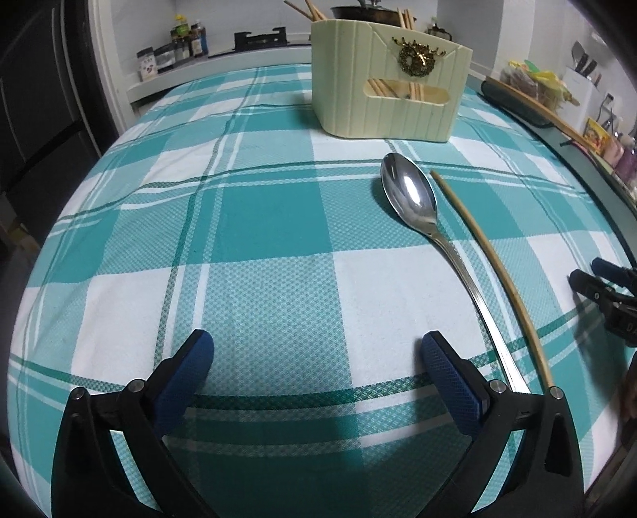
Of the spot at (204, 161) and the spot at (409, 356), the more remote from the camera is the spot at (204, 161).
From the lens, the spot at (501, 286) is about 12.4 centimeters away.
The estimated depth of the spot at (282, 310) from the camera is 11.9 centimeters.
From where the picture was taken, the spot at (138, 332) is about 10.7 centimeters away.
